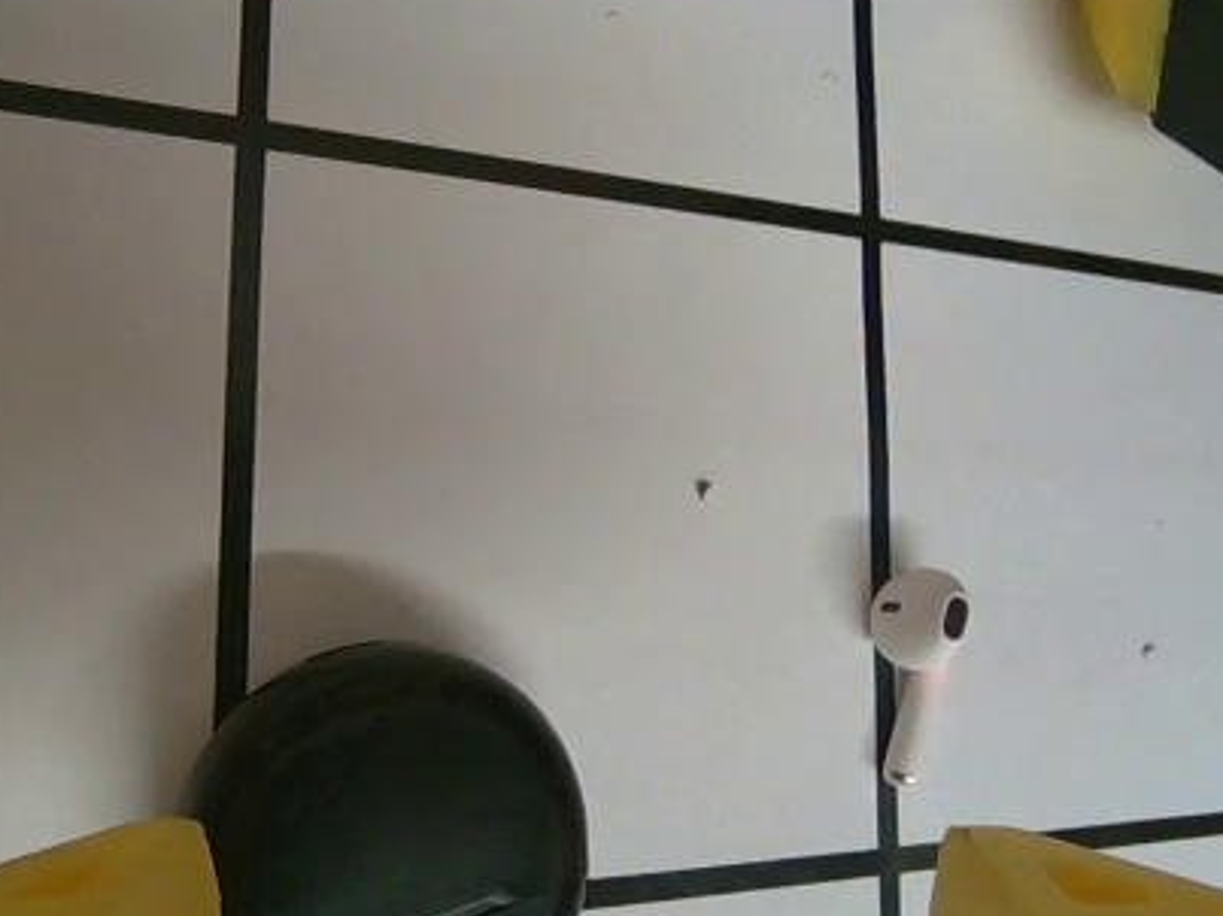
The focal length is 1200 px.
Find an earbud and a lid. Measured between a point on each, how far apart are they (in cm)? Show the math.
Earbud: pixel (921, 614), depth ≈ 17.8 cm
Lid: pixel (389, 802), depth ≈ 13.6 cm
Difference across the image ≈ 7.5 cm
Depth difference = 17.8 - 13.6 = 4.2 cm
Distance = sqrt(difference across the image^2 + depth difference^2) = sqrt(7.5^2 + 4.2^2) = 8.6 cm
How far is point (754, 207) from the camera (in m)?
0.187
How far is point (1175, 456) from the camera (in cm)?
22.0
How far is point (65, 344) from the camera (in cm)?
14.4
